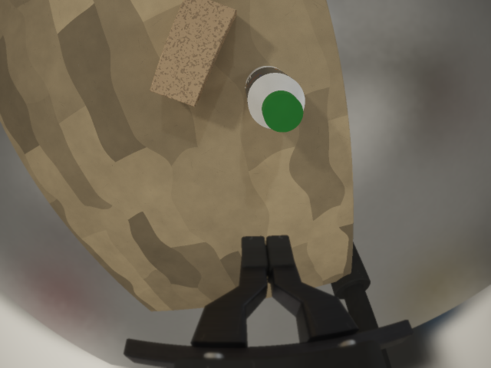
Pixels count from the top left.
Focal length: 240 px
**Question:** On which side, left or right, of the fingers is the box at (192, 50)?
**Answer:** Left

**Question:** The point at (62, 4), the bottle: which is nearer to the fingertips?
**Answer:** The bottle

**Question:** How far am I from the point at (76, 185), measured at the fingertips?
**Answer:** 36.0 cm

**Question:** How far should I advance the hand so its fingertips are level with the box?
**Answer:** 16.8 cm

